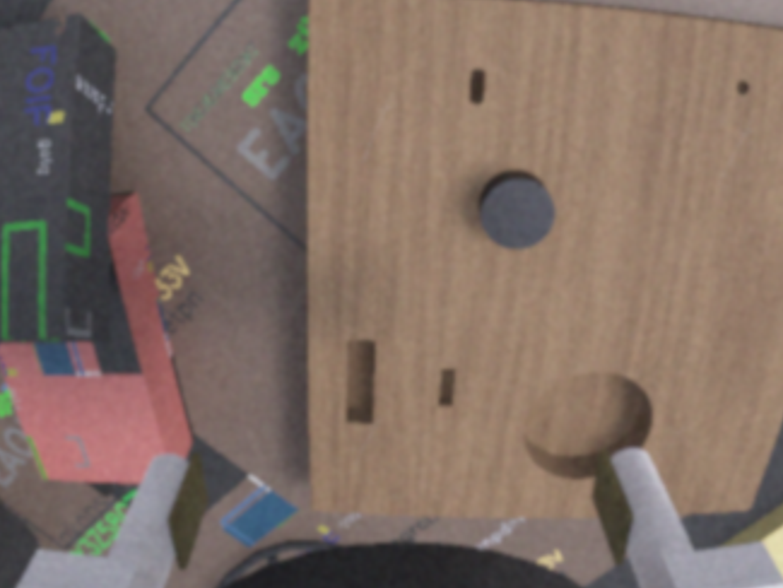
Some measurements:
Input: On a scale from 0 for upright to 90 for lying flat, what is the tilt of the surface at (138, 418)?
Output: 90 degrees.
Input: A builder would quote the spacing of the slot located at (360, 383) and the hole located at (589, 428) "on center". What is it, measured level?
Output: 9 centimeters.
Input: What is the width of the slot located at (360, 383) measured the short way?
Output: 1 centimeter.
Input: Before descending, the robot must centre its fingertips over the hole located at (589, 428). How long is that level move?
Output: 9 centimeters.
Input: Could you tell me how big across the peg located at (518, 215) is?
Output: 2 centimeters.
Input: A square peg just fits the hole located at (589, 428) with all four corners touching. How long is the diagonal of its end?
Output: 5 centimeters.
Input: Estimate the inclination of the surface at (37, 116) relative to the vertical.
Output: 59 degrees.
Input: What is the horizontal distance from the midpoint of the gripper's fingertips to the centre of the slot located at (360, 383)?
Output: 4 centimeters.
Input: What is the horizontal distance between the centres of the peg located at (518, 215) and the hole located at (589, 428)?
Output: 10 centimeters.
